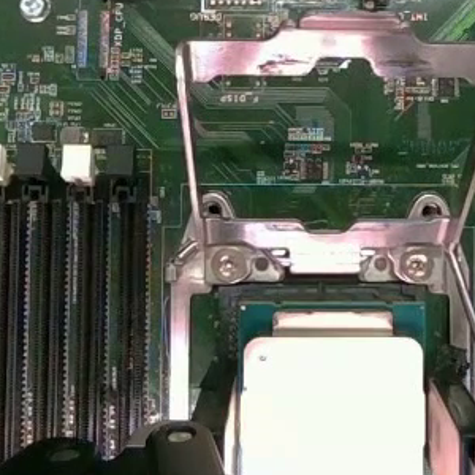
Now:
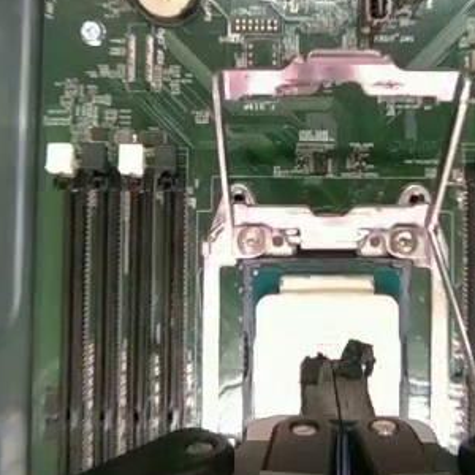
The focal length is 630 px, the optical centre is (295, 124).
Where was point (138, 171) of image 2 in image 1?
[86, 178]
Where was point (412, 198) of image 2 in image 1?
[426, 210]
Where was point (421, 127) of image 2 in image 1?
[437, 124]
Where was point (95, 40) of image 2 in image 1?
[38, 16]
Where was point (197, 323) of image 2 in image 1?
[162, 365]
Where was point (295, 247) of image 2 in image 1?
[283, 271]
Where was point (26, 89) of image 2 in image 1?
out of view
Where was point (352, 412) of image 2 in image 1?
out of view
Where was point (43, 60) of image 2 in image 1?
out of view
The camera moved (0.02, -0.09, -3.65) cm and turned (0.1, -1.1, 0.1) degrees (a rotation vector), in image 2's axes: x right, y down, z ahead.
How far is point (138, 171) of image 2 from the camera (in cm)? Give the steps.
Match in image 1: (86, 178)
Lens distortion: small
Corrected for the turn = (86, 178) rotated by (-0.1, 1.1, -0.1) degrees = (99, 179)
Shift in x = 99 - 138 = -39 px
Pixels from centre = 99 - 295 = -196 px
Depth = (focal length · move right - pixels from centre · move ahead) / shift = (630 · 0.02 - (-196) · (-3.65)) / (-39) = (12.6 - 715.4) / (-39) = -702.8 / (-39) = 18.0 cm
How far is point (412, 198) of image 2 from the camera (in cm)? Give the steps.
Match in image 1: (426, 210)
Lens distortion: small
Corrected for the turn = (426, 210) rotated by (-0.1, 1.1, -0.1) degrees = (439, 211)
Shift in x = 439 - 412 = 27 px
Pixels from centre = 439 - 295 = 144 px
Depth = (focal length · move right - pixels from centre · move ahead) / shift = (630 · 0.02 - 144 · (-3.65)) / 27 = (12.6 - (-525.6)) / 27 = 538.2 / 27 = 19.9 cm
